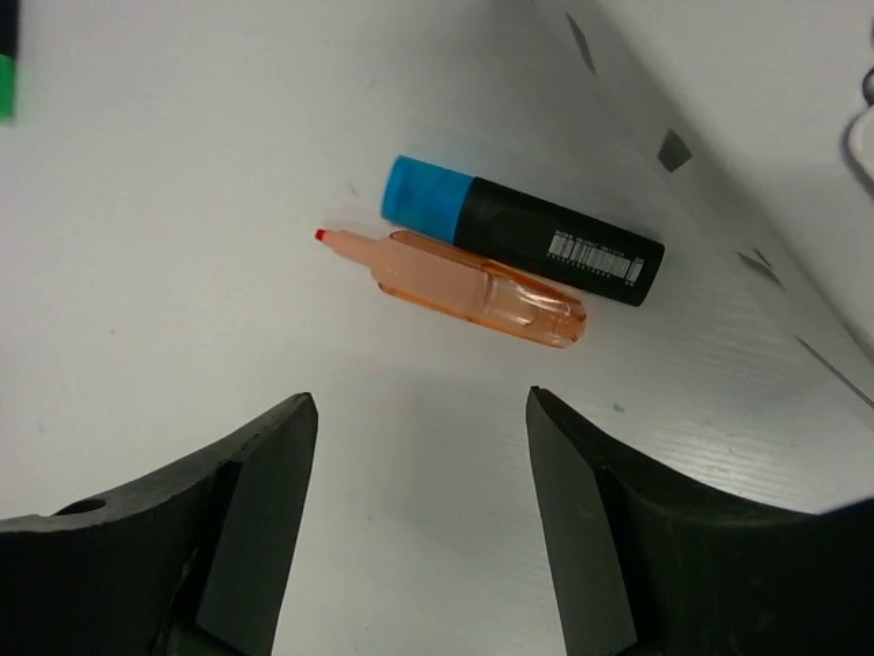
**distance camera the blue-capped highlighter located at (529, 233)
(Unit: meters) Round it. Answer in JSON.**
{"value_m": 0.19}

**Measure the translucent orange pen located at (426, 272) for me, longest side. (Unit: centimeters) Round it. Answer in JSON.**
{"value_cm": 12}

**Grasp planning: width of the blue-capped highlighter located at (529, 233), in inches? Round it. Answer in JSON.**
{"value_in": 1}

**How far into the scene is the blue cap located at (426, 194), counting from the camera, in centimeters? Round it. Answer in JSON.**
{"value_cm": 20}

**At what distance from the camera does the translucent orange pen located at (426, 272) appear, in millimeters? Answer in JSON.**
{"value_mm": 213}

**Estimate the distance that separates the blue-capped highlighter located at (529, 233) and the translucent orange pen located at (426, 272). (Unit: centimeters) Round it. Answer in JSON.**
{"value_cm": 4}

